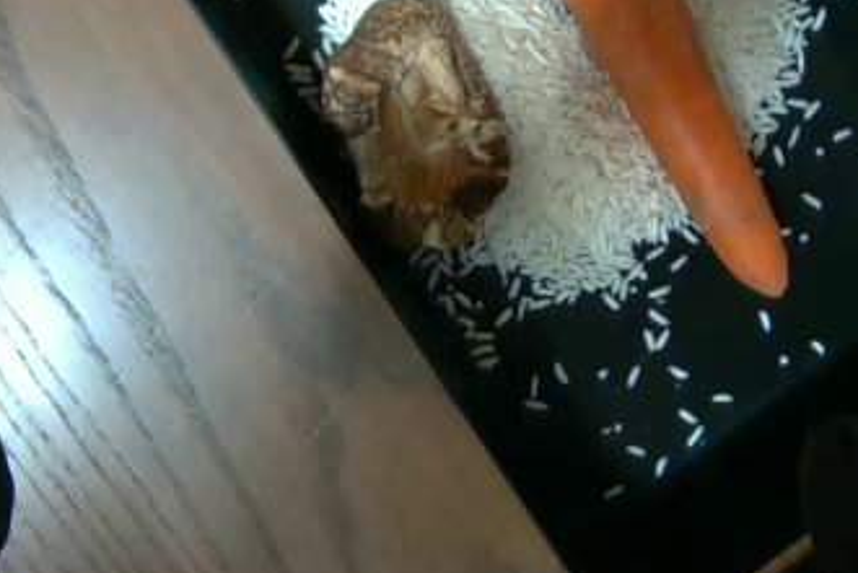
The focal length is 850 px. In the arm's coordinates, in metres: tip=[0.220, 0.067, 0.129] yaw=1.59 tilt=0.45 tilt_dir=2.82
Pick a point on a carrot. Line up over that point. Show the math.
Carrot: pixel (649, 63)
Spot straight below the gripper: (325, 271)
Gap right in the image ≈ 0.081 m
Gap up in the image ≈ 0.056 m
Image right, in the arm's axes = (cos(yaw), sin(yaw)) = (cos(1.59), sin(1.59)) = (-0.019, 1.000)
Image up, in the arm's axes = (-sin(yaw), cos(yaw)) = (-1.000, -0.019)
Move = gap right * image right + gap up * image up = 0.081 * (-0.019, 1.000) + 0.056 * (-1.000, -0.019) = (-0.058, 0.080) m
Target = tip + move = (0.220, 0.067) + (-0.058, 0.080) = (0.162, 0.147) m
Distance to move = sqrt((-0.058)^2 + 0.080^2) = 0.099 m
Lined up before moving (within 0.02 m)? 0.099 >= 0.02, so no
